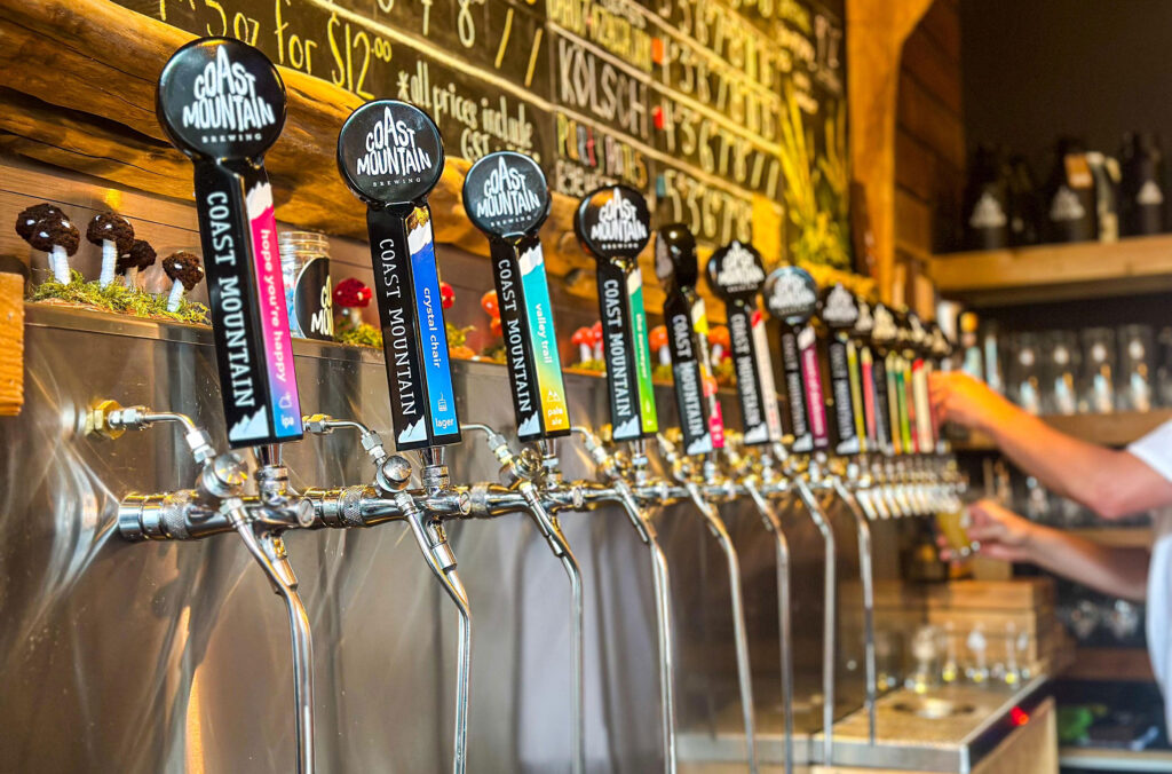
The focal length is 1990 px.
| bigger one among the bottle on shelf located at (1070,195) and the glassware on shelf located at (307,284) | bottle on shelf |
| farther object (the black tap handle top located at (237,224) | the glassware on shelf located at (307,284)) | glassware on shelf |
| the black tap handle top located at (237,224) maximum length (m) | 0.3 |
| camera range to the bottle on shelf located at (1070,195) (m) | 4.2 |
